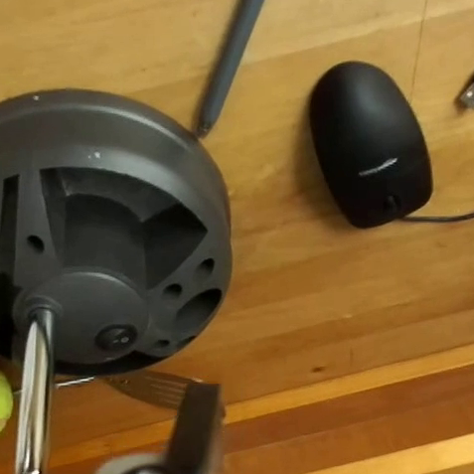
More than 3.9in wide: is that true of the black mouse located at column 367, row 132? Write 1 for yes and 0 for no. 0
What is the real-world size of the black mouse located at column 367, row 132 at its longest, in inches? Approximately 3.8in
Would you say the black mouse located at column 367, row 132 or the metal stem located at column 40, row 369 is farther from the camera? The black mouse
